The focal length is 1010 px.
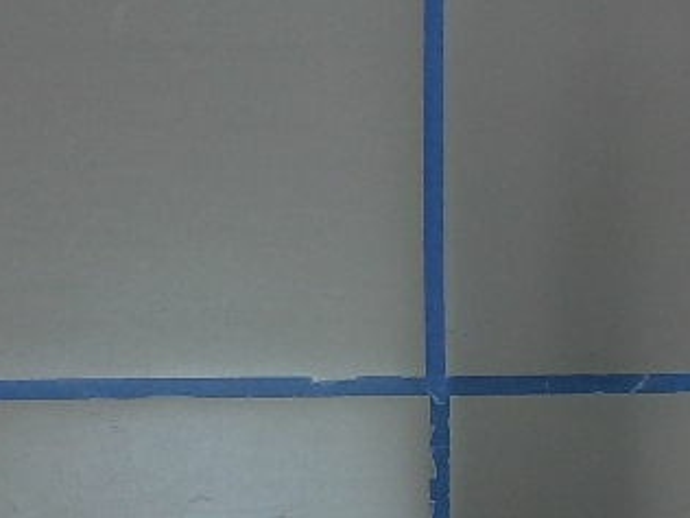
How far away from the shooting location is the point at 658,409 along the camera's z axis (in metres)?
0.50

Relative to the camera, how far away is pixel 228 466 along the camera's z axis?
1.670 feet

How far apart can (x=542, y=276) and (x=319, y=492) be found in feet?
0.51

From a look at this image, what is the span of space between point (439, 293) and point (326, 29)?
0.473ft

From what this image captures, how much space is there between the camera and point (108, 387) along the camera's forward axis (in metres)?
0.52

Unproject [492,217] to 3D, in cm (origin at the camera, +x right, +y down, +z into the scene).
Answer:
(7.4, -2.1, 50.9)

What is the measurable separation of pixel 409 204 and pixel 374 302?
0.05 metres

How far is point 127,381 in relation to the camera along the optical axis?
51.5 cm

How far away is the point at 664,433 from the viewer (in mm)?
496

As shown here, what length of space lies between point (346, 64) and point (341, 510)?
0.733 feet

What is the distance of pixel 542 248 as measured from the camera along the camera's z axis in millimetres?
507

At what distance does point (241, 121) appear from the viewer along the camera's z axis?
520 mm

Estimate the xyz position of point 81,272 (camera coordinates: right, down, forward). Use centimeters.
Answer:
(-12.8, 0.7, 52.0)

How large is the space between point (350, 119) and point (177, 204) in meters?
0.10

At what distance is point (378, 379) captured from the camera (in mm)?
507

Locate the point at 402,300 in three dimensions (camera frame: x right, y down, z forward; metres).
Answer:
(0.029, 0.021, 0.509)

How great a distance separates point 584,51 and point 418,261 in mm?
137

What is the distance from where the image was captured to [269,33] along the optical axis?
0.52 metres
